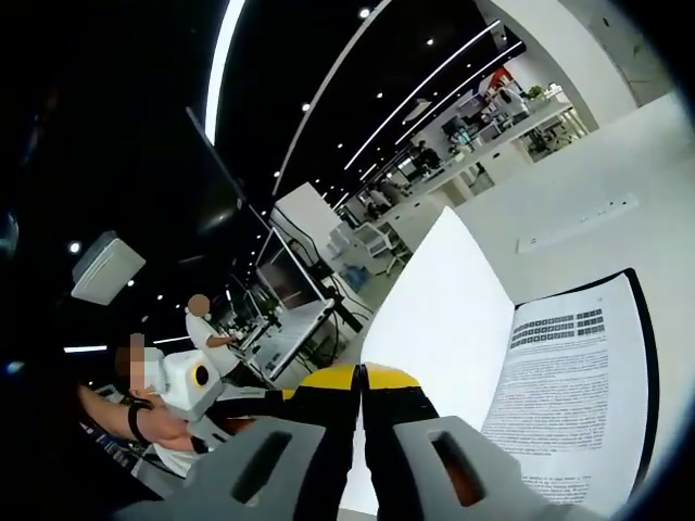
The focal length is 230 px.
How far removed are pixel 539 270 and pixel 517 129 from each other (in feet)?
8.089

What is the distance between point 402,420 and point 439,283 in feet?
0.410

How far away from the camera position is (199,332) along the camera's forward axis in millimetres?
1682

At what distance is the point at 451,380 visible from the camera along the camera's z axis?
6.09 inches

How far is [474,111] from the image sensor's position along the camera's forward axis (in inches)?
137.72

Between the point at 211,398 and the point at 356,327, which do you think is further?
the point at 356,327

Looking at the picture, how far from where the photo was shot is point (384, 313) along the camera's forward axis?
136 millimetres

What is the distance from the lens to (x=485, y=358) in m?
0.193

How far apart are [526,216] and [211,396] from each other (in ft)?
2.279

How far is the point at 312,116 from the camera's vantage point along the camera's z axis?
315.0 centimetres

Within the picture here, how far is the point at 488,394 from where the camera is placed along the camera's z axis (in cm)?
18.3

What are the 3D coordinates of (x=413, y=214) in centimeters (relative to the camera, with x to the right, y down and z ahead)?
(68.6, -63.2, 268.6)

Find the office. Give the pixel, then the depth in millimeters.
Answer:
(207, 327), 1755 millimeters

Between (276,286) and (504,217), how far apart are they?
777 mm

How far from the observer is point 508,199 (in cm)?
61.1

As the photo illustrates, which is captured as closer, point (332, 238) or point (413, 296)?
point (413, 296)

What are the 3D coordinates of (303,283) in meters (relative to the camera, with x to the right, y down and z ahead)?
(-0.144, 0.048, 0.607)
